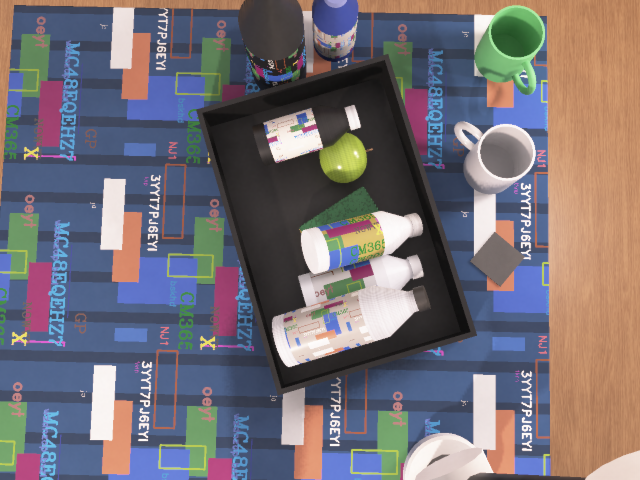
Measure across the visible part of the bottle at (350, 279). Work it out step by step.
Actual size ≈ 15.8 cm
Edge pixels: (301, 288), (421, 267)
Apparent size = √((421 − 301)² + (288 − 267)²) = 122 px
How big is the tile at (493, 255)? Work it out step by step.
Actual size ≈ 5.2 cm
Edge pixels: (482, 246), (512, 271)
Apparent size = √((512 − 482)² + (271 − 246)²) = 39 px
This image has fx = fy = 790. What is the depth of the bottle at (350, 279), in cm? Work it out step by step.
Depth = focal length × actual size ÷ apparent size = 790 × 15.8 ÷ 122 = 102.3 cm
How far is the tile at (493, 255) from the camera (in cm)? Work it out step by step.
Depth = focal length × actual size ÷ apparent size = 790 × 5.2 ÷ 39 = 105.3 cm
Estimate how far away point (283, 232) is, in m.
1.078
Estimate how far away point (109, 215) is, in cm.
108.4
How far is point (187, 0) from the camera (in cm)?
193.6
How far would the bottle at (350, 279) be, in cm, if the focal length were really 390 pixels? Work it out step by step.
Depth = focal length × actual size ÷ apparent size = 390 × 15.8 ÷ 122 = 50.5 cm
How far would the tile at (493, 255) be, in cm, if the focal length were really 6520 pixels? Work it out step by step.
Depth = focal length × actual size ÷ apparent size = 6520 × 5.2 ÷ 39 = 869.3 cm
